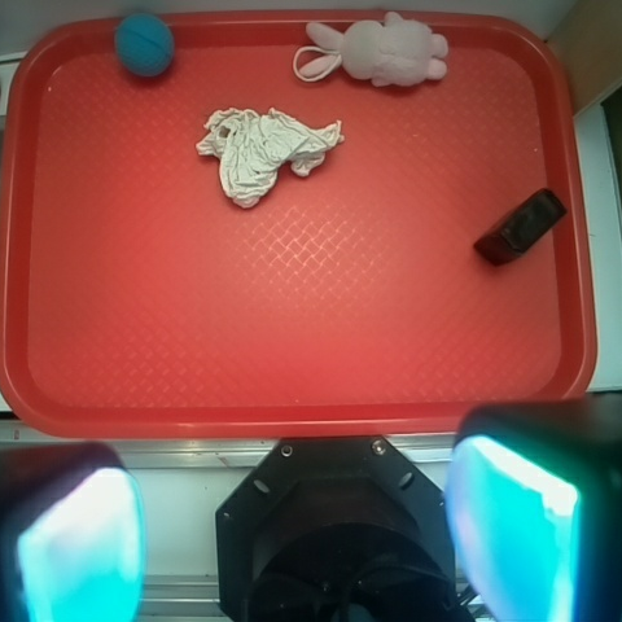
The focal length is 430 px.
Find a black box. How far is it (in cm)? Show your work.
Pixel: (521, 226)
Endpoints: (485, 260), (557, 198)
Apparent size = √((557 − 485)² + (260 − 198)²) = 95 px
True size ≈ 5.7 cm
Distance = focal length × true size / apparent size = 430 × 5.7 / 95 = 25.8 cm
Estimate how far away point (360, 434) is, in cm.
27.1
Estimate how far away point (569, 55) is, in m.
0.285
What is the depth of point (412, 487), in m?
0.247
